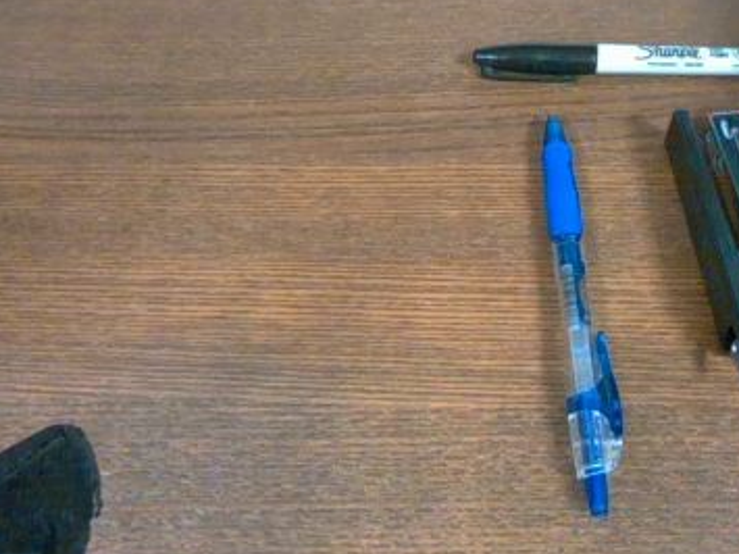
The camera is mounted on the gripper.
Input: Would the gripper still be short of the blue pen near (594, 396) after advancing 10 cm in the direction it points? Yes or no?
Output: No
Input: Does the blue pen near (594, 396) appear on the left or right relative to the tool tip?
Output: Confirmed: right.
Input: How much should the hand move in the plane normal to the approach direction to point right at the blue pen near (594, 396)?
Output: You'd move 4.9 cm to the right and 6.4 cm down.
